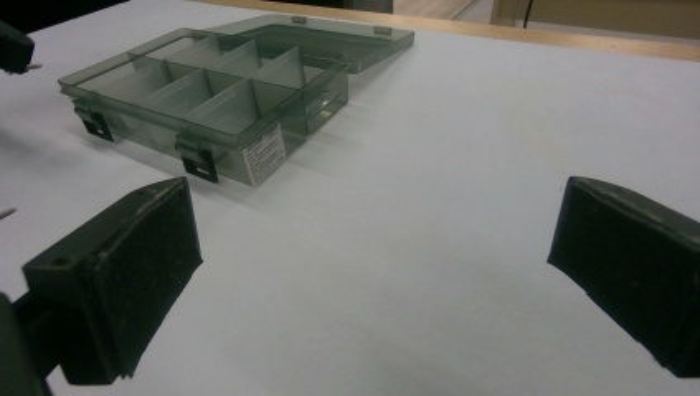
Input: I need to know which of pixel (578, 129) and pixel (535, 335) is farther from the camera. Use a full sentence.
Output: Measured from the camera, the farther of pixel (578, 129) and pixel (535, 335) is pixel (578, 129).
Input: I need to know which of the box @ (240, 152) and pixel (337, 22) is farther from the camera. Use a full sentence.
Output: Measured from the camera, the farther of the box @ (240, 152) and pixel (337, 22) is pixel (337, 22).
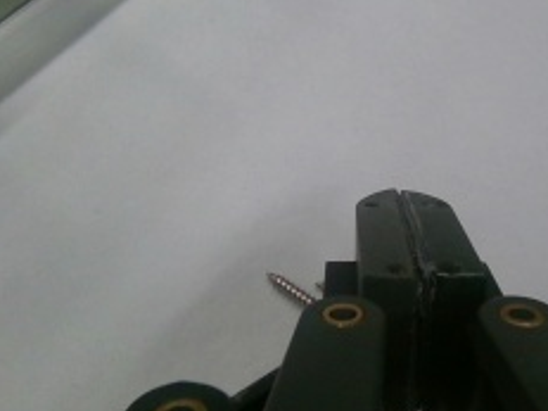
Input: I need to know which of pixel (252, 305) and pixel (46, 10) is farther from the camera. Use a full sentence.
Output: Measured from the camera, the farther of pixel (252, 305) and pixel (46, 10) is pixel (46, 10).
Input: I need to know which of the thin threaded screw @ (290, 288) and pixel (340, 93) is farther from the camera. Use a full sentence.
Output: Measured from the camera, the farther of the thin threaded screw @ (290, 288) and pixel (340, 93) is pixel (340, 93).
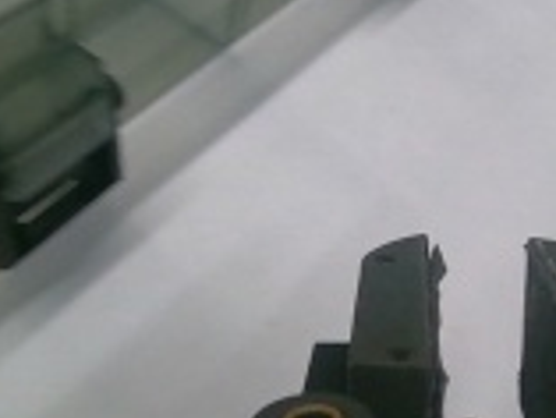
Input: I need to know which of pixel (401, 366) and pixel (419, 65) is farther from the camera. Use a full sentence.
Output: Measured from the camera, the farther of pixel (401, 366) and pixel (419, 65) is pixel (419, 65).
Input: I need to know which of pixel (171, 334) and pixel (235, 23) is farther from the camera. Use a full sentence.
Output: Measured from the camera, the farther of pixel (171, 334) and pixel (235, 23) is pixel (235, 23).
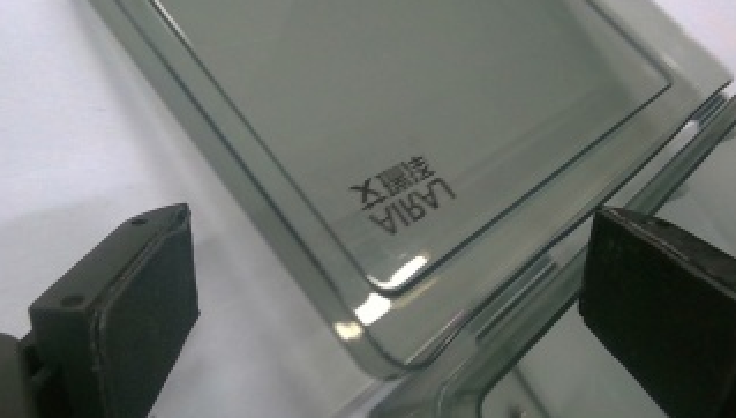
Input: I need to know which of pixel (700, 368) and pixel (446, 174) is farther from the camera. Use a full sentence.
Output: Measured from the camera, the farther of pixel (700, 368) and pixel (446, 174) is pixel (446, 174).
Input: I need to know which of pixel (628, 139) and pixel (598, 370) is farther from the camera. Use a full sentence.
Output: Measured from the camera, the farther of pixel (628, 139) and pixel (598, 370) is pixel (628, 139).
